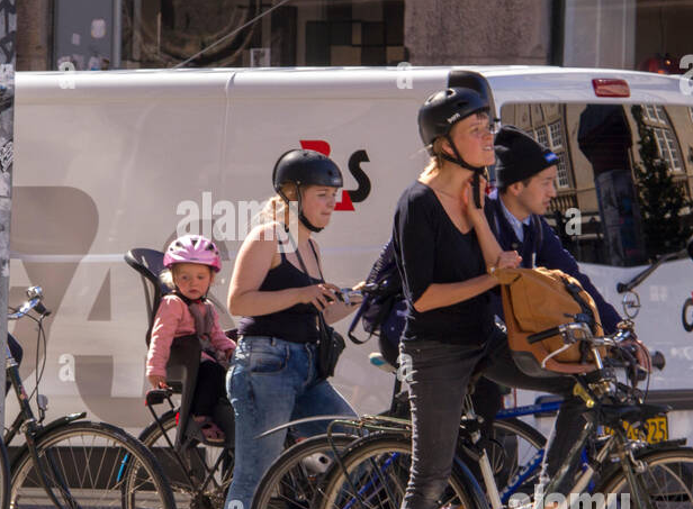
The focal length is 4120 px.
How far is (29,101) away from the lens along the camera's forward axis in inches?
787

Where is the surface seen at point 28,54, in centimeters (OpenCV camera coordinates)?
(-225, -142, 2911)

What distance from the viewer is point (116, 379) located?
65.3ft

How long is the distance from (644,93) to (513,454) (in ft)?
16.7

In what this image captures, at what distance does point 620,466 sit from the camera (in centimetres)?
1332

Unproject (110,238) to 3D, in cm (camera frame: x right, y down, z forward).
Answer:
(-114, -8, 1984)

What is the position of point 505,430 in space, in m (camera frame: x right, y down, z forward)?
(0.56, 0.63, 14.60)

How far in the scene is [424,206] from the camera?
44.7 feet

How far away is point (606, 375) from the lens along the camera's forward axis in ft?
44.4

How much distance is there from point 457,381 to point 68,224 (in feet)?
21.7

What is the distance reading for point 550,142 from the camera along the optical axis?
1896cm

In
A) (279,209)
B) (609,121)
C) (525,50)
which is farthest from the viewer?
(525,50)

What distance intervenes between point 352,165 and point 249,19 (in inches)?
383

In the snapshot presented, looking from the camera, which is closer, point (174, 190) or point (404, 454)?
point (404, 454)

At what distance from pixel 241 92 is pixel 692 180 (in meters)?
2.16

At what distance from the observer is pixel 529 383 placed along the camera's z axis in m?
13.8

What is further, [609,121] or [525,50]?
[525,50]

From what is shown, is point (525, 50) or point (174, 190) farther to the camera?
point (525, 50)

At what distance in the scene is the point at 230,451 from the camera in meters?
17.1

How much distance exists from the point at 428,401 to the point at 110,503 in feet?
6.15

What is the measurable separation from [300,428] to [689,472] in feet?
11.0

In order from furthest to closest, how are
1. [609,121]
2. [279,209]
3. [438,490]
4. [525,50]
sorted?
1. [525,50]
2. [609,121]
3. [279,209]
4. [438,490]

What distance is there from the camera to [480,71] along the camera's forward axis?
18.8 m
